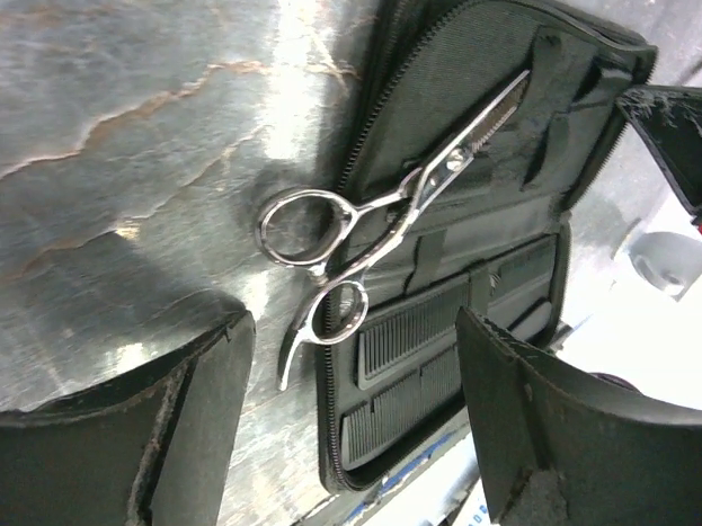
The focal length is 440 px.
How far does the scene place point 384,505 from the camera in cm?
43.2

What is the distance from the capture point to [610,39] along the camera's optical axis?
0.209 meters

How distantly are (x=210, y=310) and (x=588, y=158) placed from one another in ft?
0.834

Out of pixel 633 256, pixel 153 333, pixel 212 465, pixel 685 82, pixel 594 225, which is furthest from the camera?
pixel 633 256

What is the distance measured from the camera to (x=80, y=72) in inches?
3.20

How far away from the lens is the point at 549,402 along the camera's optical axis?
0.072 metres

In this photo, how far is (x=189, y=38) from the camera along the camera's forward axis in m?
0.090

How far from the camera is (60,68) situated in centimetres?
7.9

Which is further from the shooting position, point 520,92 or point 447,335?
point 520,92

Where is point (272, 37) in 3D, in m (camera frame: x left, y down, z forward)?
(0.018, -0.052, 0.102)

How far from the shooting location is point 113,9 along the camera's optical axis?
0.079 meters

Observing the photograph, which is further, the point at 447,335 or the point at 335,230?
the point at 335,230

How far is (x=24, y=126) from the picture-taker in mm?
80

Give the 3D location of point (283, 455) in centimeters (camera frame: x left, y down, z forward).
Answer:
(3.6, 10.2, 23.3)

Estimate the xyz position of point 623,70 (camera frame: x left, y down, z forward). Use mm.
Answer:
(-148, -105, 235)

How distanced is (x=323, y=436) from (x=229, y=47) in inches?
6.71

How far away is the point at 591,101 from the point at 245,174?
0.656ft

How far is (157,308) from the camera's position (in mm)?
123

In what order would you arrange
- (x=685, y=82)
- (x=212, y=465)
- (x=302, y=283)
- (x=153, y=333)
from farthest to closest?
(x=685, y=82), (x=302, y=283), (x=153, y=333), (x=212, y=465)

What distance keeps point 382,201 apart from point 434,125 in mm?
32

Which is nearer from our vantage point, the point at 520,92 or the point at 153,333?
the point at 153,333

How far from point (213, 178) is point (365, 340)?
11.1 cm

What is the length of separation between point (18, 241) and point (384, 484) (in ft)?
1.200
